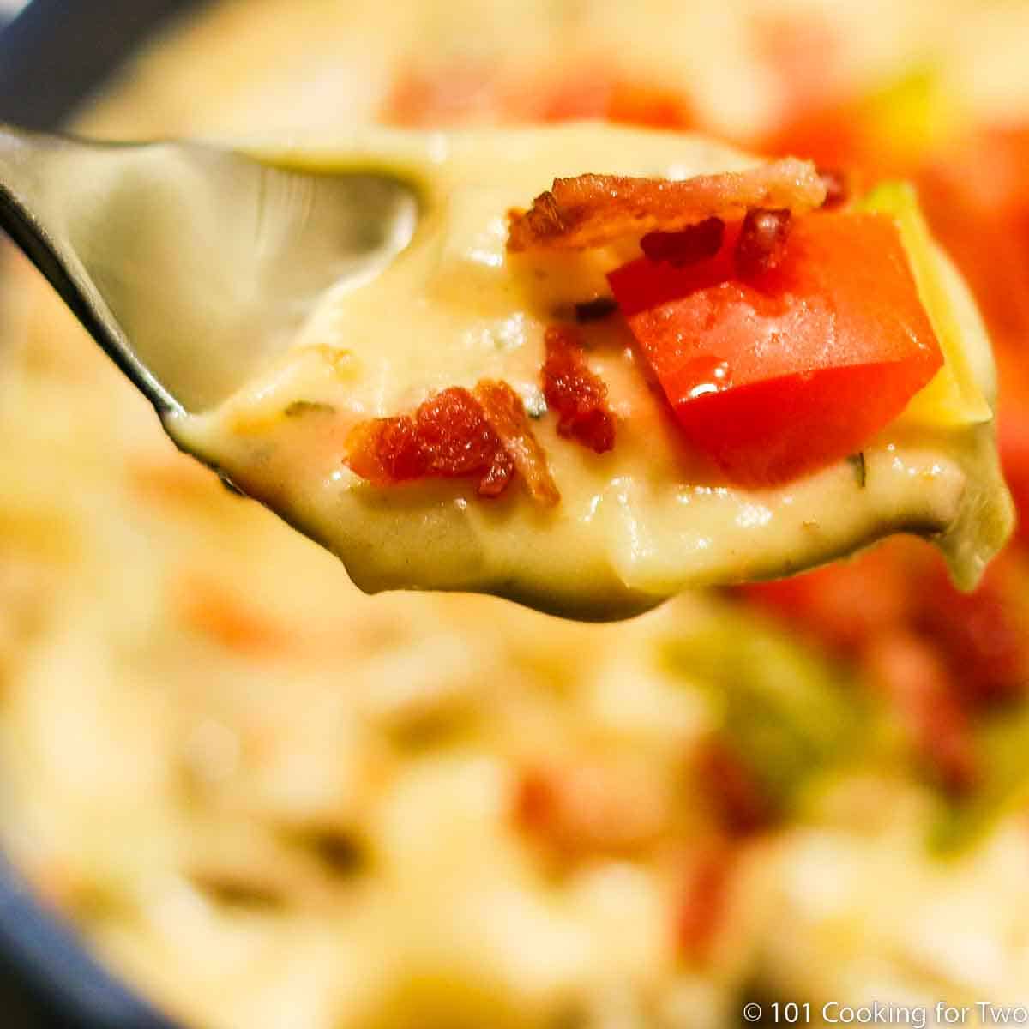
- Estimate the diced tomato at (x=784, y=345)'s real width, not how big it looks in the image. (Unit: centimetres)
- Roughly 1.6 cm
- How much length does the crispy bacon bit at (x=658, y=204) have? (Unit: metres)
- Roughly 0.018 m
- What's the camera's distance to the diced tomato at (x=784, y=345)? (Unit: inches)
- Roughly 4.0 in
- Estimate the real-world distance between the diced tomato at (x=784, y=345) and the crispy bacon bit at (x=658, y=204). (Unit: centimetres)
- Roughly 1.1 cm
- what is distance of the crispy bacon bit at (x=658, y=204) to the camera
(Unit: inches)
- Roughly 3.9 in
